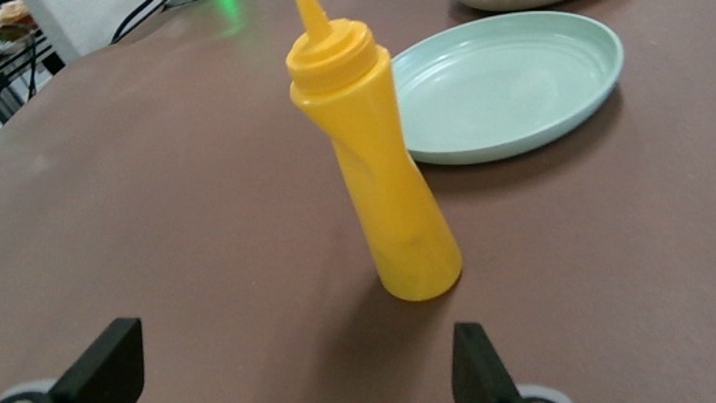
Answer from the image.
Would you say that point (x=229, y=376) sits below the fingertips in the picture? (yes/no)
Yes.
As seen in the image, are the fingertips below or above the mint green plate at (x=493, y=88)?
The fingertips appear below the mint green plate at (x=493, y=88) in the image.
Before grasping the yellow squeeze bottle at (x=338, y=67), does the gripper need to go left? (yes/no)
No.
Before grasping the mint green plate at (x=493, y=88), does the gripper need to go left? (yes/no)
No.
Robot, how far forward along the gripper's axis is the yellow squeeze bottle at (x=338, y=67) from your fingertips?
4.1 centimetres forward.
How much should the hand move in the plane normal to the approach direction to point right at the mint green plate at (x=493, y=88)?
It's 13.7 centimetres right and 7.0 centimetres up in the gripper's frame.
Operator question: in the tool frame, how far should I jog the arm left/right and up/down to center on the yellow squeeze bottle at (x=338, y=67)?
You'd move 1.2 centimetres right and 8.2 centimetres up.
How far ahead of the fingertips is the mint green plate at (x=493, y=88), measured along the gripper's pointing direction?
Looks like 26.5 centimetres.
